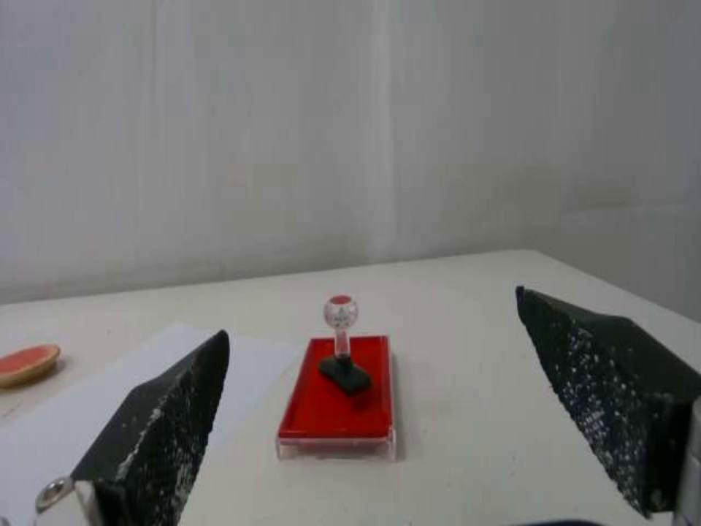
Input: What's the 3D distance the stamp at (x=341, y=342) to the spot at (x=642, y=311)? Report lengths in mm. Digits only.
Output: 379
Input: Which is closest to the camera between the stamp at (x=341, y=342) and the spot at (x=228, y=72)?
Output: stamp at (x=341, y=342)
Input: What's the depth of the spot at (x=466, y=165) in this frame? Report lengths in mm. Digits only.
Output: 666
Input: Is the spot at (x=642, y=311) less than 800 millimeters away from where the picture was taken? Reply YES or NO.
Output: YES
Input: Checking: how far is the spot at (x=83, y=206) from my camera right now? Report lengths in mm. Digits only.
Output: 622
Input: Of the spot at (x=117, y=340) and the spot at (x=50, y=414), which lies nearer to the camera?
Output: spot at (x=50, y=414)
